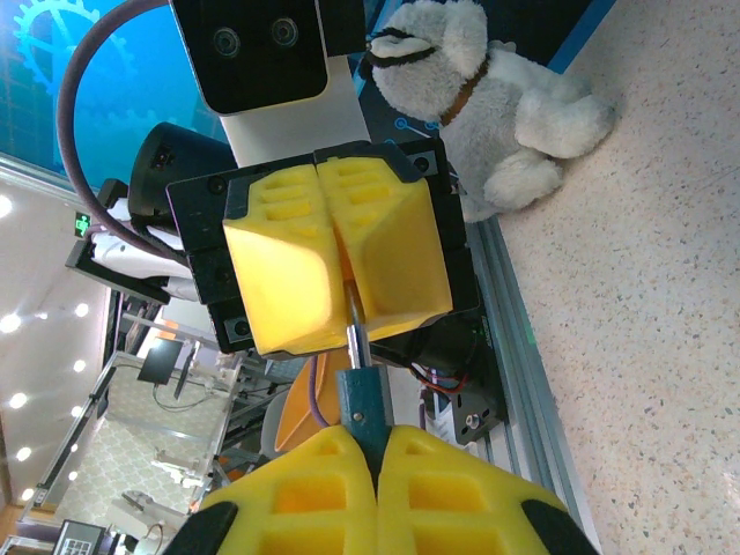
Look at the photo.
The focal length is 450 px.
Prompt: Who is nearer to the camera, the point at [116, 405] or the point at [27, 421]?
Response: The point at [116, 405]

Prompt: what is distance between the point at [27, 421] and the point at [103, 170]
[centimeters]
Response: 476.4 centimetres

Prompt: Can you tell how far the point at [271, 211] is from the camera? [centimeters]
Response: 10.9 centimetres

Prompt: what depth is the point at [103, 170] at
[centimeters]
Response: 72.2 centimetres

